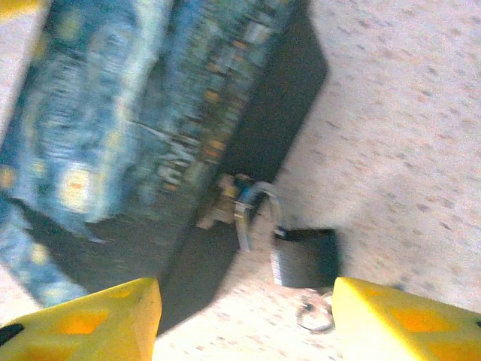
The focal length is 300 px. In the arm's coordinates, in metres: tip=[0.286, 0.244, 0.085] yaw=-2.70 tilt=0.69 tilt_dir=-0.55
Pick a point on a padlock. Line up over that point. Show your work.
Padlock: at (304, 257)
Where the gripper would land: (293, 264)
Offset right in the image ~ 0.006 m
Offset up in the image ~ 0.003 m
Image right, in the arm's axes = (cos(yaw), sin(yaw)) = (cos(-2.70), sin(-2.70)) = (-0.904, -0.427)
Image up, in the arm's axes = (-sin(yaw), cos(yaw)) = (0.427, -0.904)
Move = offset right * image right + offset up * image up = 0.006 * (-0.904, -0.427) + 0.003 * (0.427, -0.904) = (-0.004, -0.005) m
Target = tip + move = (0.286, 0.244) + (-0.004, -0.005) = (0.282, 0.239) m
Distance to move = sqrt((-0.004)**2 + (-0.005)**2) = 0.006 m
Lined up before moving (within 0.02 m)? 0.006 < 0.02, so yes
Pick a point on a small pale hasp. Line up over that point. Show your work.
Small pale hasp: at (222, 207)
Where the gripper would land: (293, 264)
Offset right in the image ~ -0.019 m
Offset up in the image ~ 0.027 m
Image right, in the arm's axes = (cos(yaw), sin(yaw)) = (cos(-2.70), sin(-2.70)) = (-0.904, -0.427)
Image up, in the arm's axes = (-sin(yaw), cos(yaw)) = (0.427, -0.904)
Move = offset right * image right + offset up * image up = -0.019 * (-0.904, -0.427) + 0.027 * (0.427, -0.904) = (0.029, -0.016) m
Target = tip + move = (0.286, 0.244) + (0.029, -0.016) = (0.315, 0.228) m
Distance to move = sqrt(0.029**2 + (-0.016)**2) = 0.033 m
Lined up before moving (within 0.02 m)? 0.033 >= 0.02, so no
